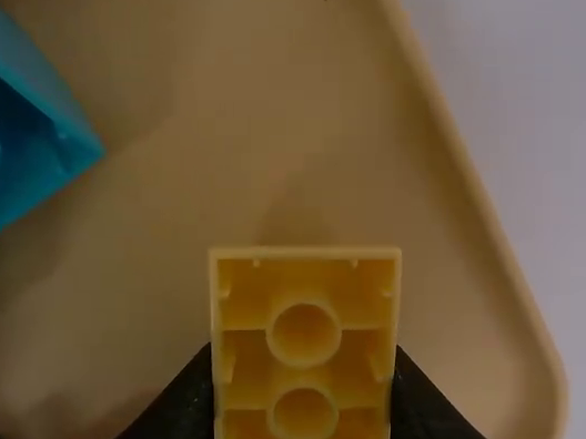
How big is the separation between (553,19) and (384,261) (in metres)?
0.072

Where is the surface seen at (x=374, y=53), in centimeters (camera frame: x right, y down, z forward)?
(1.7, -3.4, 8.7)

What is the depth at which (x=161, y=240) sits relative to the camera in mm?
89

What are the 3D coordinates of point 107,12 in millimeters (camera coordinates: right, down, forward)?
(-34, -38, 79)

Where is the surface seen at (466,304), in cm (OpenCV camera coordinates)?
(4.1, 2.0, 10.2)

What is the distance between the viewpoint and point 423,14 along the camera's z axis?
0.302 feet

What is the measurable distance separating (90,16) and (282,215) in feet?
0.172

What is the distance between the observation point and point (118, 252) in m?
0.088

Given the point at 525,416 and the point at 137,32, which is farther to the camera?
the point at 525,416

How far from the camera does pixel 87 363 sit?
93 mm

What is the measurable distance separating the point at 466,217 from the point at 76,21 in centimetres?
9.0

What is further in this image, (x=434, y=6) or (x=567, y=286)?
(x=567, y=286)

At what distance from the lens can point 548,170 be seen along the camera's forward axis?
4.14 inches

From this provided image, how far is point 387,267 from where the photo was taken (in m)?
0.076

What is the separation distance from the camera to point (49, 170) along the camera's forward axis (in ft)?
0.247

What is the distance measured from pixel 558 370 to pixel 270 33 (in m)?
0.113

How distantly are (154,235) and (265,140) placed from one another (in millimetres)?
30

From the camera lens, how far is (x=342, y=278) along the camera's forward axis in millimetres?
78

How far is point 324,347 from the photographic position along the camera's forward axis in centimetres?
7.7
